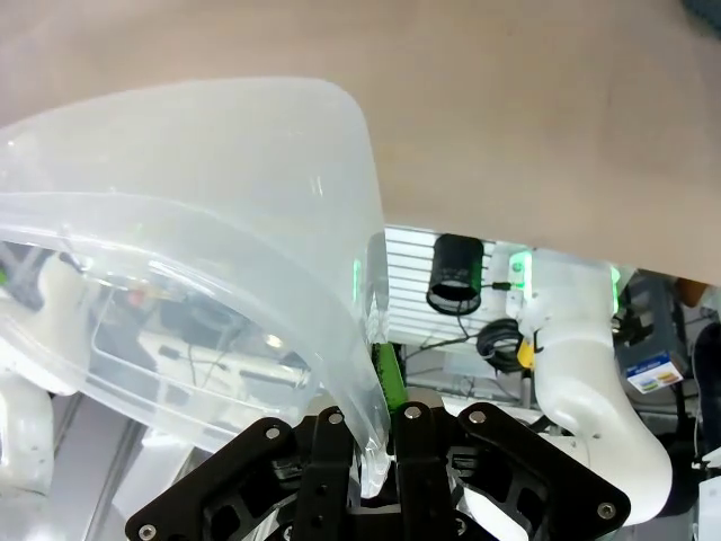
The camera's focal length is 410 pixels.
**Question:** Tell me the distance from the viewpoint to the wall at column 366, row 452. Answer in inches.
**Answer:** About 4.2 in.

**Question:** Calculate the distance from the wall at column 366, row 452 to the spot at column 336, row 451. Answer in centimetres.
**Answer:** About 1.5 cm.

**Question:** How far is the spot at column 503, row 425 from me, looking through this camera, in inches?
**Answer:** About 3.9 in.

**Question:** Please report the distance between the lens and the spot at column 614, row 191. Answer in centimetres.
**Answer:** About 32.1 cm.

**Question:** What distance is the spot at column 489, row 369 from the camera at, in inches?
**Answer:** About 35.0 in.

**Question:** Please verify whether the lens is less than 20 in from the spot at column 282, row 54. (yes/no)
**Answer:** Yes.

